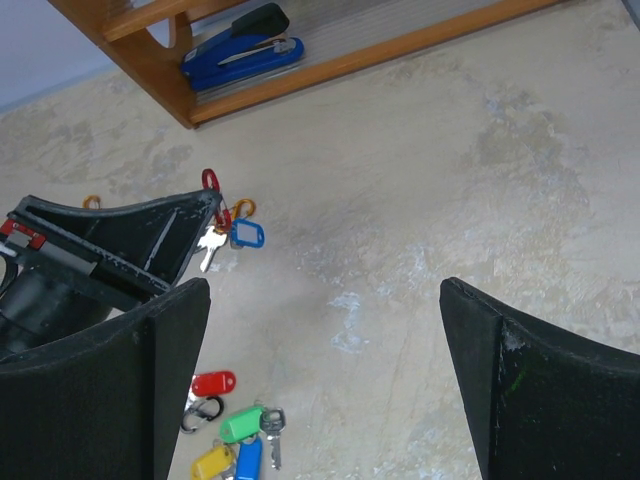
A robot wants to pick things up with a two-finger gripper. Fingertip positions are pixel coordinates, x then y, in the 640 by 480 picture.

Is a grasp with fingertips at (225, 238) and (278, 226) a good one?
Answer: Yes

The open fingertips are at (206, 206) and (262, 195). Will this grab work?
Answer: No

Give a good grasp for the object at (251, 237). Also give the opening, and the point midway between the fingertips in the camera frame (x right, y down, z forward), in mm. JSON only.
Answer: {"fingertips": [[222, 241], [281, 233]], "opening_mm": 66, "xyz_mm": [-77, -8, 404]}

